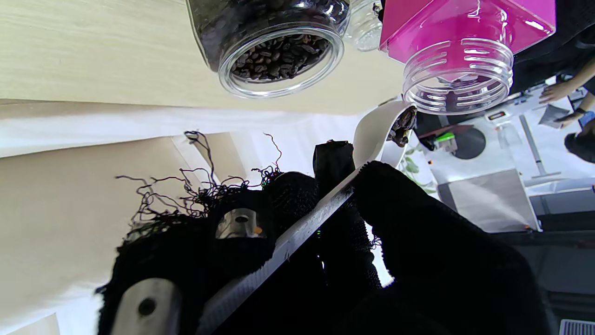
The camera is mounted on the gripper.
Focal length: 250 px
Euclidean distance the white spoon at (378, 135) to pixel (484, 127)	117.7 inches
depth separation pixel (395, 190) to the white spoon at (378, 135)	1.7 inches
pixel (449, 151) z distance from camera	108.9 inches
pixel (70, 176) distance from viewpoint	14.3 inches
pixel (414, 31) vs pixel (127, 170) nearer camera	pixel (414, 31)
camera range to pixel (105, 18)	10.6 inches
